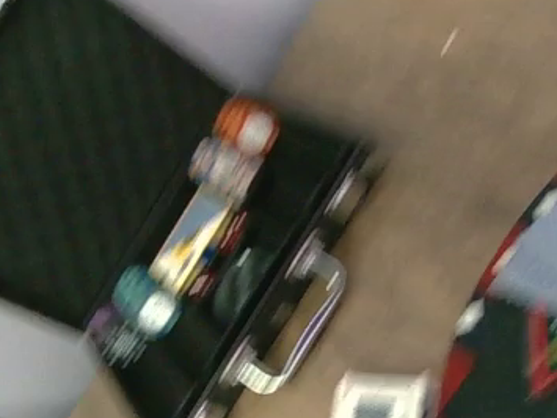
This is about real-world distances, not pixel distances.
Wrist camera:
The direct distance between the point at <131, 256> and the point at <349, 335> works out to 274 mm.
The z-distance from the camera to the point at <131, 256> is 620 mm.
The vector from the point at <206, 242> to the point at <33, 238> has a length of 170 mm.
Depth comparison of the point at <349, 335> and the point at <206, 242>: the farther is the point at <206, 242>.
